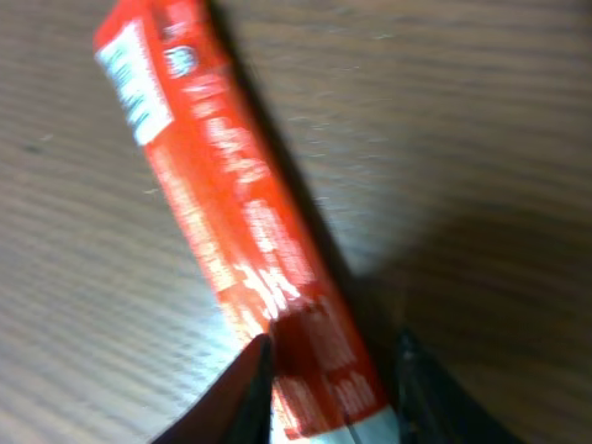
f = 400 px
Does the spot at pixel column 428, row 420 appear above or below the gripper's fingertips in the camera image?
below
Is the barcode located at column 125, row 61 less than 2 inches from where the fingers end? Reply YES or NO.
NO
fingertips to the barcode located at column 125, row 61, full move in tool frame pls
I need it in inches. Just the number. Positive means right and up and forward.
[-1.9, 2.6, 1.2]
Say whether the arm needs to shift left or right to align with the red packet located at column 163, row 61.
left
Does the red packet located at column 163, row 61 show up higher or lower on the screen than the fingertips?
higher
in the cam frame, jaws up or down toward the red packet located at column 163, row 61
up
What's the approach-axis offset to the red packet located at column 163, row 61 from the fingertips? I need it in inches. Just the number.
1.1
